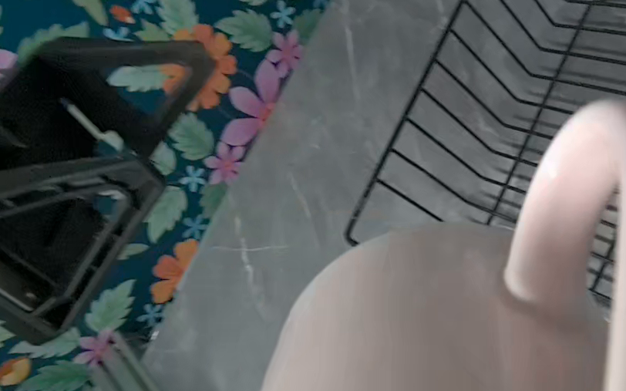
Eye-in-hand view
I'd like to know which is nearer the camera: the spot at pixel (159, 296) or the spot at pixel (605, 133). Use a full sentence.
Between the spot at pixel (159, 296) and the spot at pixel (605, 133), the one that comes first in depth is the spot at pixel (605, 133).
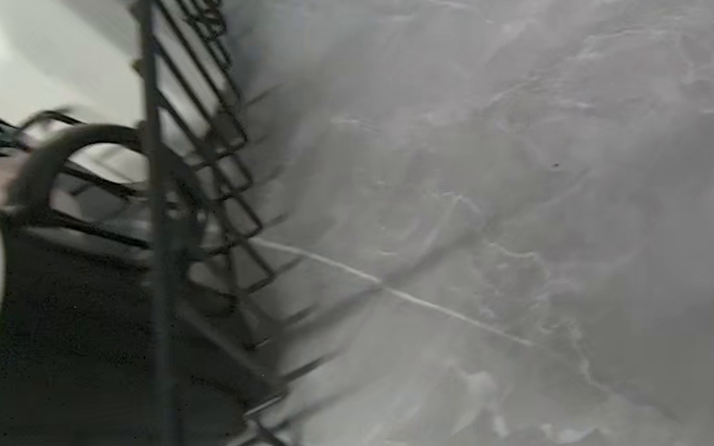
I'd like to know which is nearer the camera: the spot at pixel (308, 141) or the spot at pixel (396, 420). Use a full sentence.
Between the spot at pixel (308, 141) and the spot at pixel (396, 420), the one that comes first in depth is the spot at pixel (396, 420).
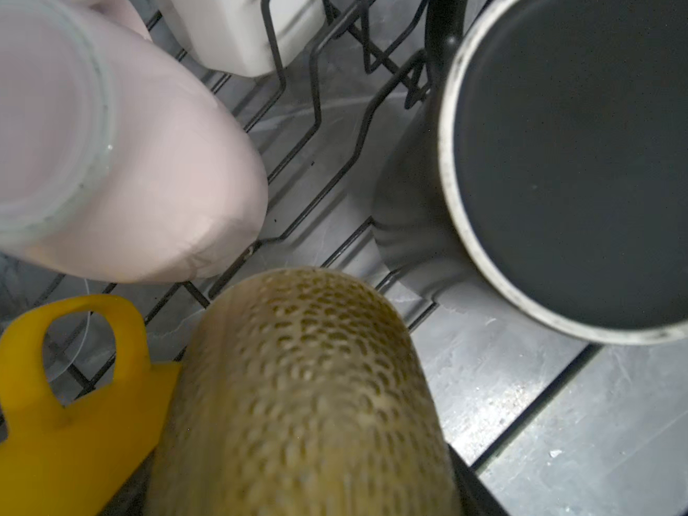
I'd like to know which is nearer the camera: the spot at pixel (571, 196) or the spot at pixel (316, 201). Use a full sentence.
Between the spot at pixel (571, 196) and the spot at pixel (316, 201), the one that comes first in depth is the spot at pixel (571, 196).
